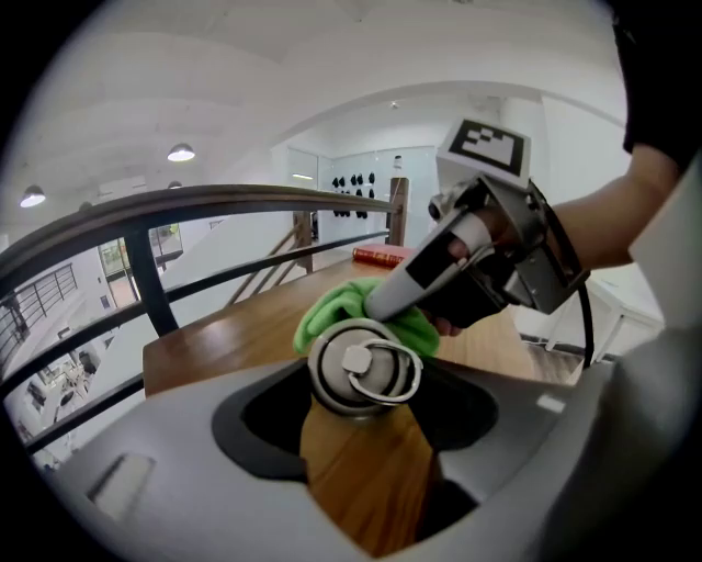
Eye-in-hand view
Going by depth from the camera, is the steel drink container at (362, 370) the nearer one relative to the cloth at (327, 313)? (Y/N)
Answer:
Y
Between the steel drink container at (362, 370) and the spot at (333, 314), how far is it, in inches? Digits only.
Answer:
2.5
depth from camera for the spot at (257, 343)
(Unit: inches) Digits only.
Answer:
9.6
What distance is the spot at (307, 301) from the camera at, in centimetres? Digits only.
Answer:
37.6
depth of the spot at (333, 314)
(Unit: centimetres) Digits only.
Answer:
12.8
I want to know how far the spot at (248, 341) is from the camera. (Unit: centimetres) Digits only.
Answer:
24.3
